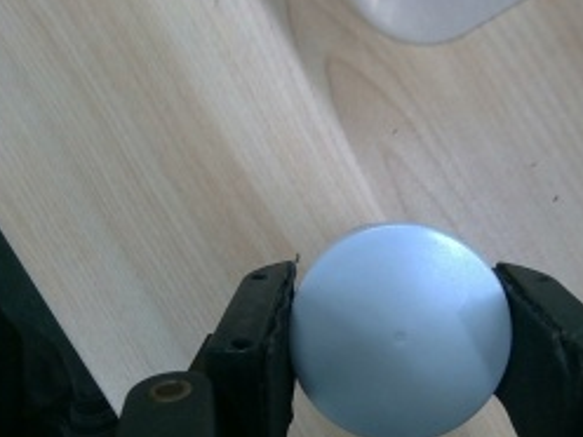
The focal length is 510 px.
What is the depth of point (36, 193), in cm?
18.3
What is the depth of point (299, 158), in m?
0.18
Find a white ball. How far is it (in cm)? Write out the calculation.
Location: (400, 311)
Edge pixels: (292, 332), (511, 332)
Size in the image = 511 − 292 = 219 px
Real size ≈ 3.8 cm
Depth = focal length × real size / size in the image = 510 × 3.8 / 219 = 8.8 cm
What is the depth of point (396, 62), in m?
0.18
